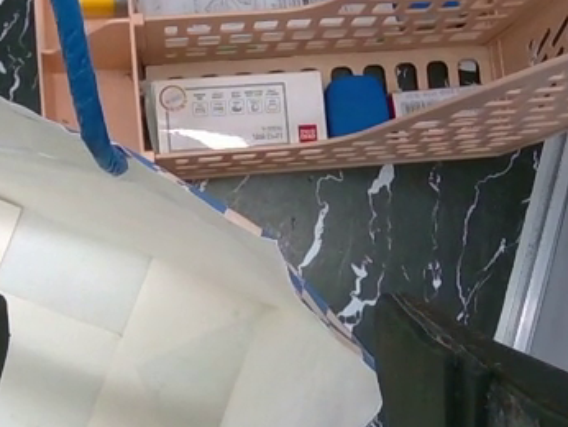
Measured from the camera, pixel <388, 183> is 474 mm away.
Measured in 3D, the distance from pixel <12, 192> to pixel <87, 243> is 60 mm.
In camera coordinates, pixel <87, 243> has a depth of 429 mm.
